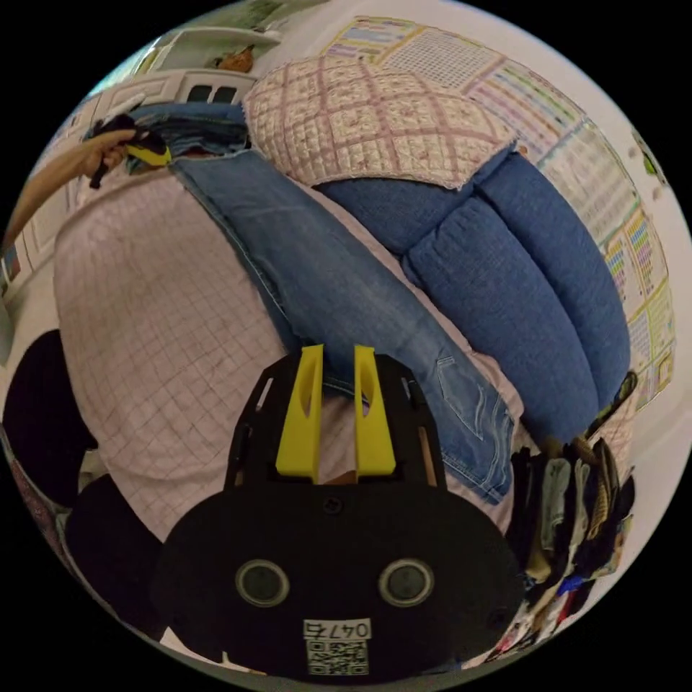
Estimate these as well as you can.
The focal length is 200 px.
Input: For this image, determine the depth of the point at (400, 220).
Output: 569 millimetres
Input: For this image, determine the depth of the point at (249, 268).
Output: 317 millimetres
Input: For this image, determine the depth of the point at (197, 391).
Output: 201 millimetres
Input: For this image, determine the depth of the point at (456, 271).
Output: 532 millimetres
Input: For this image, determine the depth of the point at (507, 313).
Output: 507 millimetres
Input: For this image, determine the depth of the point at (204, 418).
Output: 191 millimetres
